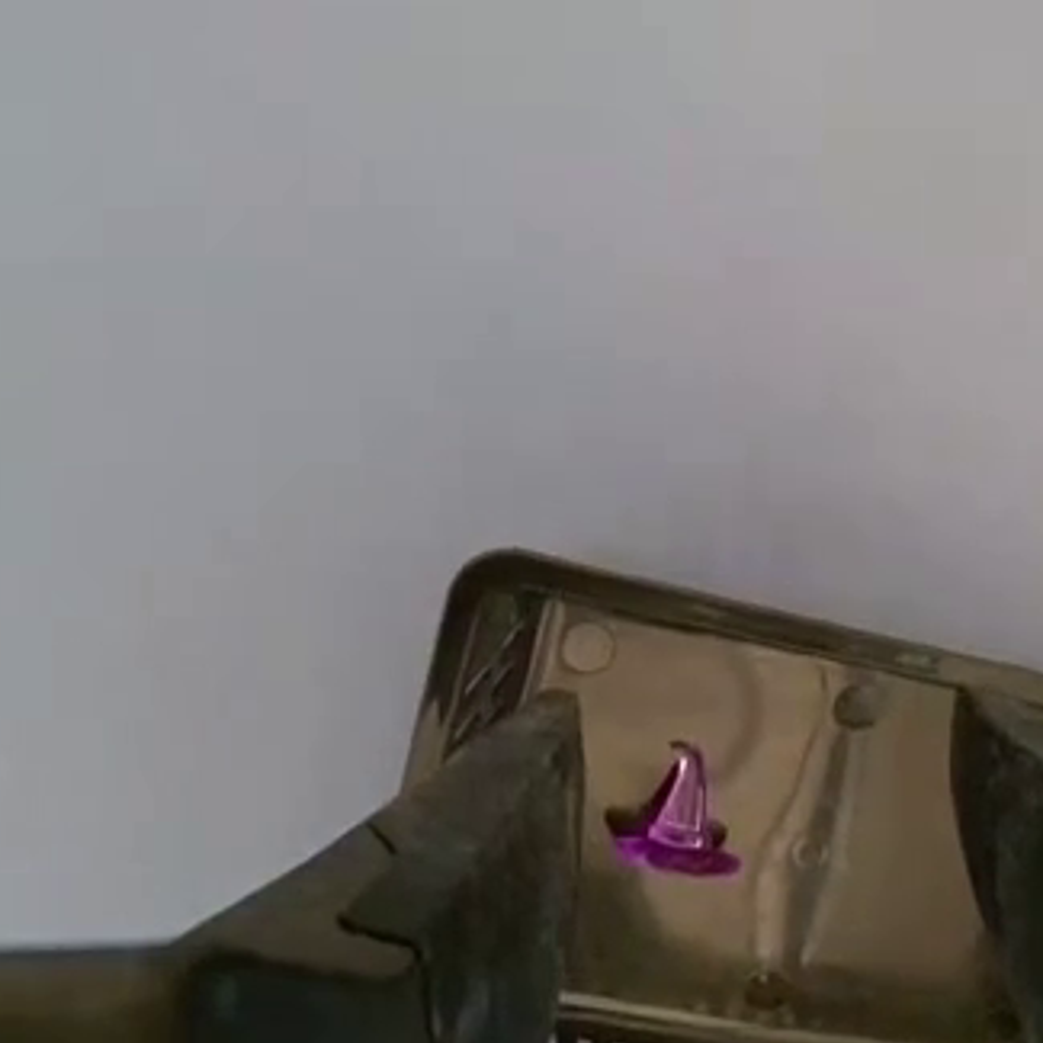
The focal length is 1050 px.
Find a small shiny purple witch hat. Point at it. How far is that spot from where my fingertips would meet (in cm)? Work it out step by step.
Where the fingertips would meet: at (766, 761), depth ~ 10.9 cm
Small shiny purple witch hat: at (672, 836), depth ~ 18.8 cm
Ahead = object depth - fingertip depth = 18.8 - 10.9 = 7.9 cm
Right of the fingertips ~ -0.9 cm
Down from the fingertips ~ 2.7 cm
Total distance = sqrt(ahead**2 + right**2 + down**2) = sqrt(7.9**2 + (-0.9)**2 + 2.7**2) = 8.4 cm
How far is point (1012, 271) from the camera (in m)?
0.183
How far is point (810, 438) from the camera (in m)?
0.185
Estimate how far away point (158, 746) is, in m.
0.181
